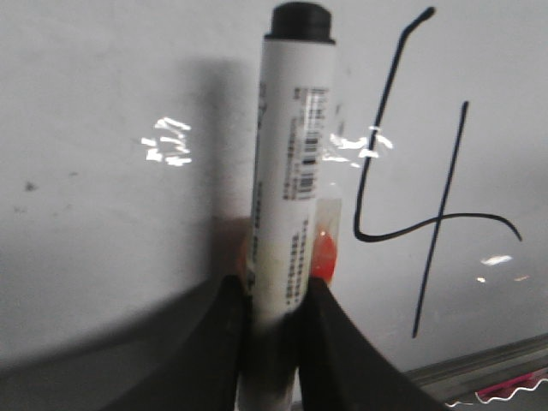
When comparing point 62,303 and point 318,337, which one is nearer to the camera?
point 318,337

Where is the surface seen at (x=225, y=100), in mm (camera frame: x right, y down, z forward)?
(-14, -24, 118)

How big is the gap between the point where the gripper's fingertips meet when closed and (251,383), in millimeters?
19

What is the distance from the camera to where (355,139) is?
14.2 cm

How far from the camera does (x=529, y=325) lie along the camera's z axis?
228 millimetres

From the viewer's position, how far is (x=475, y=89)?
0.161 m

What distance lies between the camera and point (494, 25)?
0.516 ft

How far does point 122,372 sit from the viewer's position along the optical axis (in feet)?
0.416

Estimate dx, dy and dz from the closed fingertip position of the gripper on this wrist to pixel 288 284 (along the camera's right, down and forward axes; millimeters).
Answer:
(4, -10, -17)

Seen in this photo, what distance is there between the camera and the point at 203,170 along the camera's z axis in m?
0.120

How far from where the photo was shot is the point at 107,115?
0.344ft

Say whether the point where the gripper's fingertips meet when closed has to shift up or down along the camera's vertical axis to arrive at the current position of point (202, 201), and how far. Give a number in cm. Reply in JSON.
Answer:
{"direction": "up", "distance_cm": 2.9}

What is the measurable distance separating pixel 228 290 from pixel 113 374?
52 millimetres

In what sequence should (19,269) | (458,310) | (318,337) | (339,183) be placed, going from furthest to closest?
(458,310), (339,183), (19,269), (318,337)

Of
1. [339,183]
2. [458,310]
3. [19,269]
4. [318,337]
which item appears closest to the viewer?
[318,337]

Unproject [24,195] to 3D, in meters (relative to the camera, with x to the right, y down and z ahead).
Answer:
(-0.060, 0.002, 0.102)

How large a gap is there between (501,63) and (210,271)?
0.441 feet

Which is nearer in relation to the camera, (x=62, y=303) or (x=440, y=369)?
(x=62, y=303)

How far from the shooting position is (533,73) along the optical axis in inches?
6.87

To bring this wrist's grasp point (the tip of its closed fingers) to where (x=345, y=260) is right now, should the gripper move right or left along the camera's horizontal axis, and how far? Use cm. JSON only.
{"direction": "right", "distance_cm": 2.6}

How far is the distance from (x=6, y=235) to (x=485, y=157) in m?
0.169

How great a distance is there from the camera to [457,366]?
20.3cm

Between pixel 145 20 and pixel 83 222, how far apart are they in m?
0.053

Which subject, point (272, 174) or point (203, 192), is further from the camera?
point (203, 192)

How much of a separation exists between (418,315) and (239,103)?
123mm

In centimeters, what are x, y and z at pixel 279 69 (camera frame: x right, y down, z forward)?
(0.1, -2.4, 8.6)
